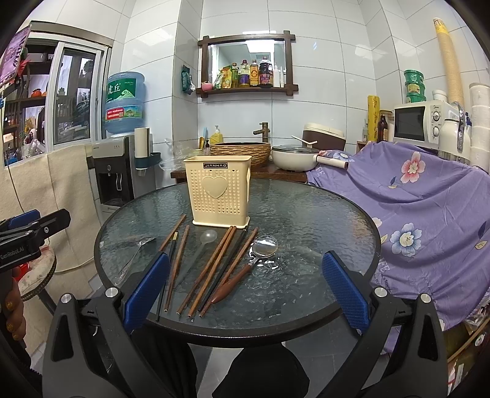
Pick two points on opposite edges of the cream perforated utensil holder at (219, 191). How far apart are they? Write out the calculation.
True size ≈ 13.5 cm
Edges: (189, 190), (249, 192)
Size in the image = √((249 − 189)² + (192 − 190)²) = 60 px
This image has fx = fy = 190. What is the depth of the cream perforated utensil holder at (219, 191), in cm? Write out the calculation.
Distance from the camera = focal length × true size ÷ size in the image = 190 × 13.5 ÷ 60 = 42.8 cm
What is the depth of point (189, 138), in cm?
130.9
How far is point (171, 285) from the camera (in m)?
0.24
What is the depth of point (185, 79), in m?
1.04
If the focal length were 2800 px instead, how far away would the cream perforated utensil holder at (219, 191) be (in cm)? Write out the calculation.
Distance from the camera = focal length × true size ÷ size in the image = 2800 × 13.5 ÷ 60 = 630.0 cm
